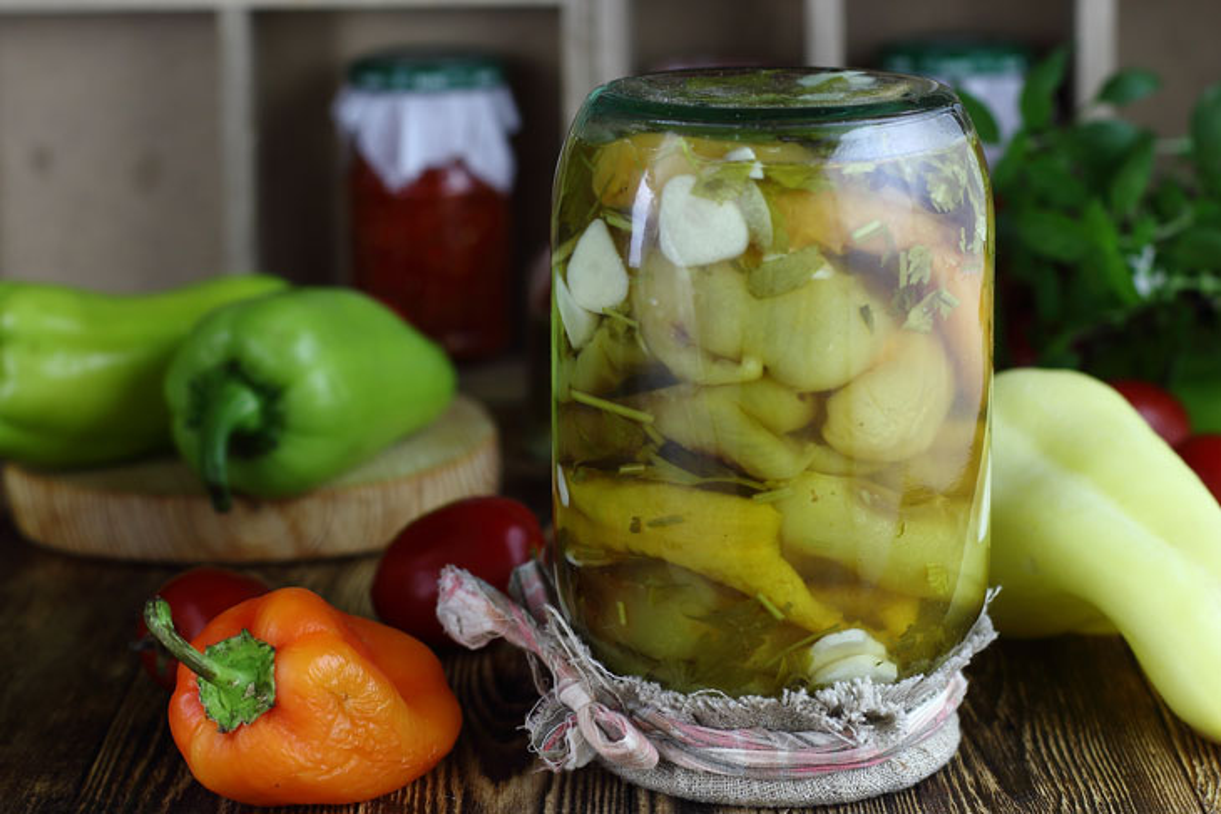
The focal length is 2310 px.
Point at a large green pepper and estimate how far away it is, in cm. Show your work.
Location: (300, 391)
Opposite edges: (173, 422), (444, 355)
Size in pixels = sqrt((444 - 173)**2 + (422 - 355)**2) = 279 px
Real size ~ 8.7 cm
Distance from the camera = focal length * real size / size in pixels = 2310 * 8.7 / 279 = 72.0 cm
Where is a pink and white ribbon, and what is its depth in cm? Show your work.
Location: (648, 727)
Opposite edges: (442, 622), (909, 747)
Size in pixels = sqrt((909 - 442)**2 + (747 - 622)**2) = 483 px
Real size ~ 11.8 cm
Distance from the camera = focal length * real size / size in pixels = 2310 * 11.8 / 483 = 56.4 cm
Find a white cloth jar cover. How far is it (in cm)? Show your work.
Location: (430, 131)
Opposite edges: (337, 122), (514, 132)
Size in pixels = sqrt((514 - 337)**2 + (132 - 122)**2) = 177 px
Real size ~ 6.9 cm
Distance from the camera = focal length * real size / size in pixels = 2310 * 6.9 / 177 = 90.1 cm
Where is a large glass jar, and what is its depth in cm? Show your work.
Location: (773, 375)
Opposite edges: (768, 691), (773, 74)
Size in pixels = sqrt((773 - 768)**2 + (691 - 74)**2) = 617 px
Real size ~ 14.4 cm
Distance from the camera = focal length * real size / size in pixels = 2310 * 14.4 / 617 = 53.9 cm
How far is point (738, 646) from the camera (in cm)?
54.8
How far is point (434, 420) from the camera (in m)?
0.796
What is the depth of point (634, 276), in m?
0.536
